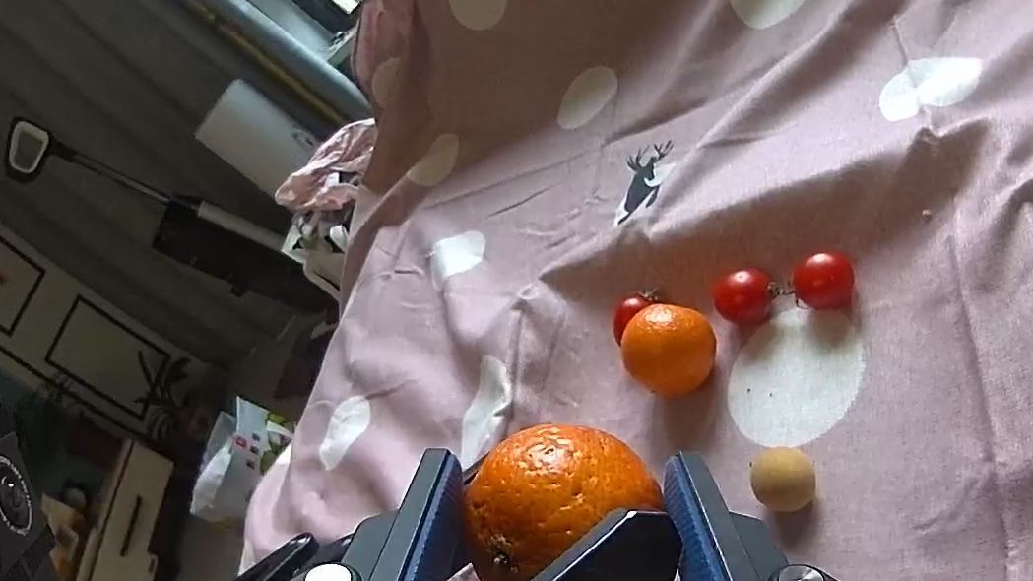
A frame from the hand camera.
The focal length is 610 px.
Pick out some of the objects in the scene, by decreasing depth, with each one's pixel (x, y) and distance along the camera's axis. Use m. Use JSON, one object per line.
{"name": "white plastic bag", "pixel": [240, 440], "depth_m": 0.954}
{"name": "red cherry tomato", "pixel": [743, 296], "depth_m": 0.282}
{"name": "red cherry tomato", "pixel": [821, 281], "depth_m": 0.256}
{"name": "small tan round fruit", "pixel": [783, 479], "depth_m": 0.218}

